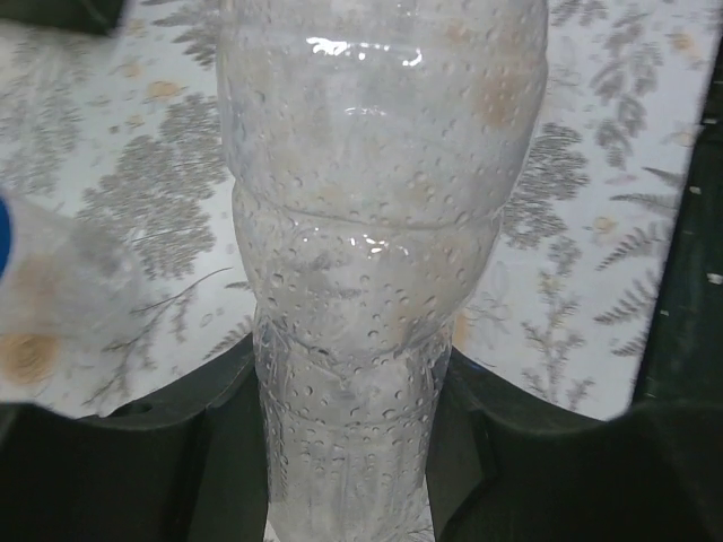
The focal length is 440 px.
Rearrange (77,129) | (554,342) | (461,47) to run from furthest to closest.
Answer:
(77,129) → (554,342) → (461,47)

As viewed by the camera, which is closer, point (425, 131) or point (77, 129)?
point (425, 131)

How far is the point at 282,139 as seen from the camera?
66 mm

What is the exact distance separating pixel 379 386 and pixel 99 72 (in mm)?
305

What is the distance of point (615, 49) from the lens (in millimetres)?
270

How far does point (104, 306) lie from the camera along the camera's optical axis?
0.262 m

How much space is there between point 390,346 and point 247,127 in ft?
0.146

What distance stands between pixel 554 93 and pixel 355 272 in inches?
10.01

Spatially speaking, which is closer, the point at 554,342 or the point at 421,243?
the point at 421,243

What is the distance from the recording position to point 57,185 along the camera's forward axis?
27.6 cm

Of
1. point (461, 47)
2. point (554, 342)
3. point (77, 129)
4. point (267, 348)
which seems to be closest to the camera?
point (461, 47)

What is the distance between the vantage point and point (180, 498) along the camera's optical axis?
0.064 meters

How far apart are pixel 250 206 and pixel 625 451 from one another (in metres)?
0.061

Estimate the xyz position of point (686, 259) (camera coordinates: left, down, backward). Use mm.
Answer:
(-191, -9, -251)

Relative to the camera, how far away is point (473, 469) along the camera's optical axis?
0.073 m

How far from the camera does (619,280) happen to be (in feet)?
0.812

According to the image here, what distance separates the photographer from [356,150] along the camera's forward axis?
0.066 meters

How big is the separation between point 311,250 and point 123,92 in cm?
27.8

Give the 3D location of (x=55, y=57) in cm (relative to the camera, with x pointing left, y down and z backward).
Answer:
(19.7, -14.5, -29.1)

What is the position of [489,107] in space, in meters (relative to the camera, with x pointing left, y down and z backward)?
(-0.021, -0.026, -0.067)

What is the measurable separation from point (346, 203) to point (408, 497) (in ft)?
0.263

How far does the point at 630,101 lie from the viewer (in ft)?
0.866

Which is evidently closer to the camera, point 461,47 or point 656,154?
point 461,47
